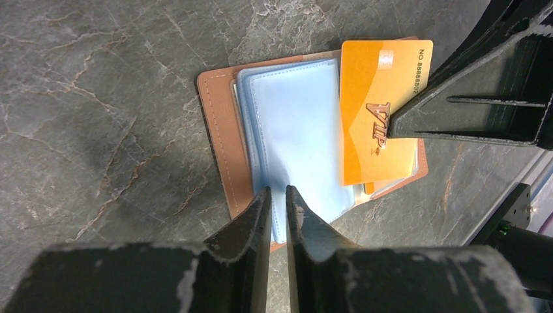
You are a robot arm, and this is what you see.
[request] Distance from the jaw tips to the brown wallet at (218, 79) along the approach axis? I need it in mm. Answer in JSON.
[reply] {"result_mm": 32}
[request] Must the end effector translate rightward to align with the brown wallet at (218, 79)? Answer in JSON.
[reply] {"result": false}
